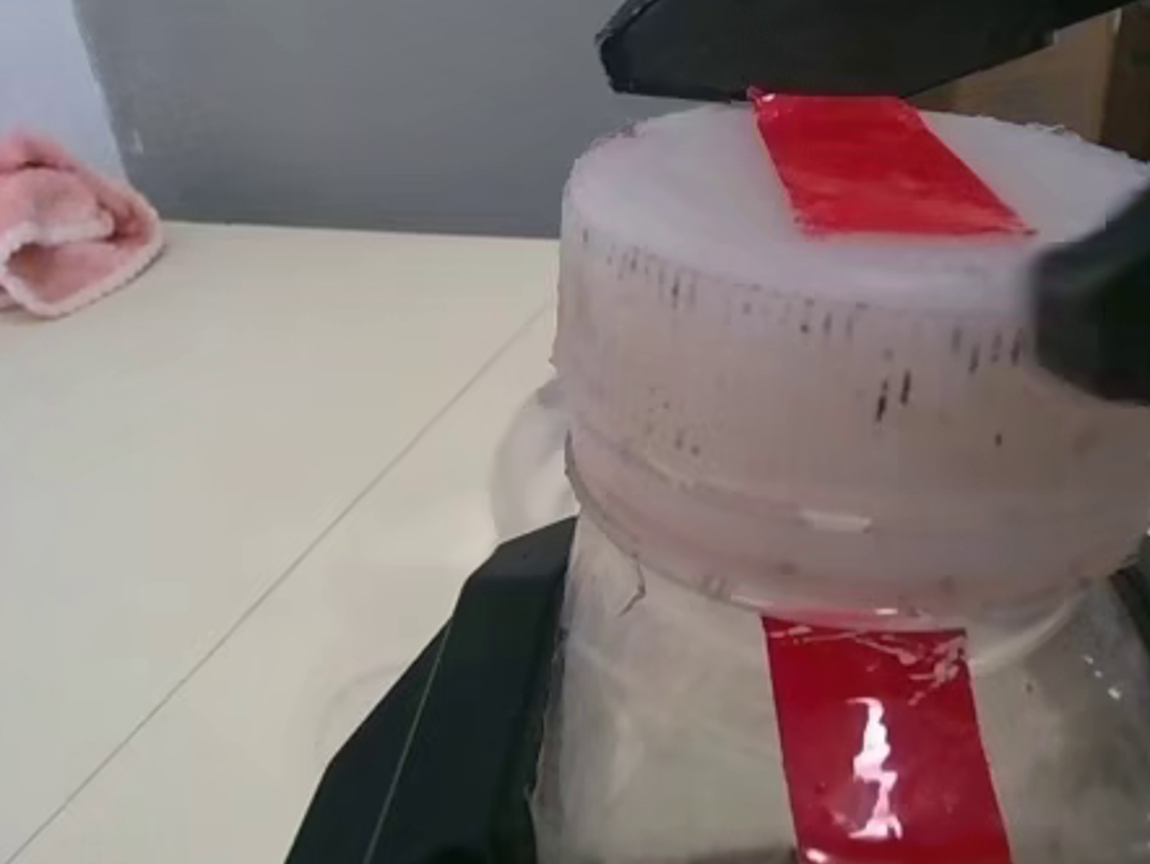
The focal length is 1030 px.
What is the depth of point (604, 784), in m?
0.06
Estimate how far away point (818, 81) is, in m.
0.10
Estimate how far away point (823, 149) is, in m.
0.07
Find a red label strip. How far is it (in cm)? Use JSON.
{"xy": [901, 834], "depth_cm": 5.7}
